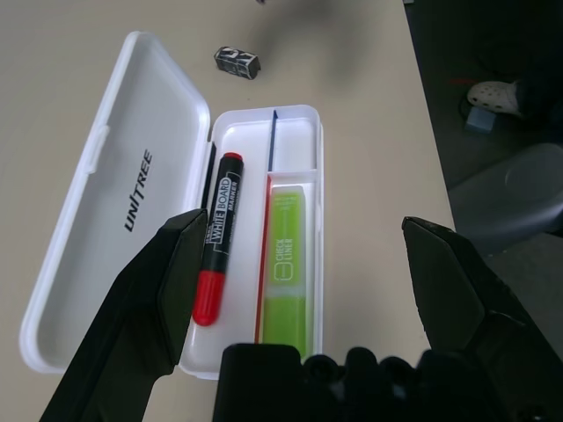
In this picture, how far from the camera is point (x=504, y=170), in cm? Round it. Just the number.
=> 38
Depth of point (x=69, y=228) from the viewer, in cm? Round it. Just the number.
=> 16
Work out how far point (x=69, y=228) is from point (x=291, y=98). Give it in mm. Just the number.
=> 207
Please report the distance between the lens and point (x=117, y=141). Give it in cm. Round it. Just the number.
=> 19
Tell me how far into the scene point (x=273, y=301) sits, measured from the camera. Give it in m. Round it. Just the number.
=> 0.21
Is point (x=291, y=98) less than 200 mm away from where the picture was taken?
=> no
